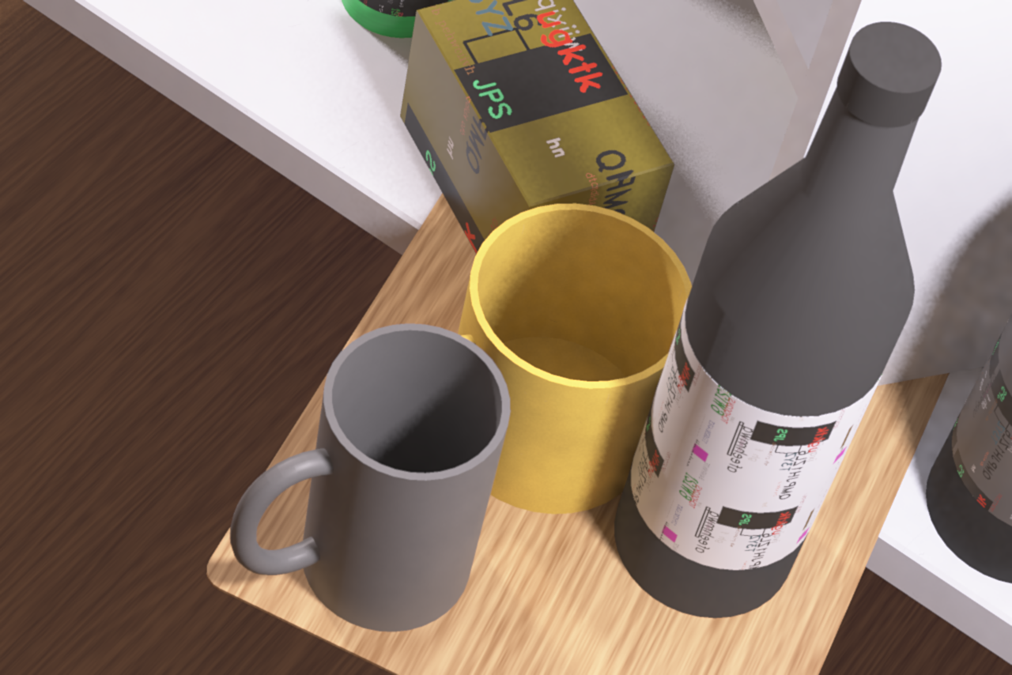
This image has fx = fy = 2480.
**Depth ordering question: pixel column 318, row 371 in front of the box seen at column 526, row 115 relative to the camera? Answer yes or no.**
no

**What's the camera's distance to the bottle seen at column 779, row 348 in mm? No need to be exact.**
857

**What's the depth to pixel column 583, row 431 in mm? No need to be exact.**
976

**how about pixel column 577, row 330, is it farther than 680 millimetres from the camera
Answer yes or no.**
yes

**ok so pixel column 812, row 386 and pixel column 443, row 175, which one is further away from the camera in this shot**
pixel column 443, row 175

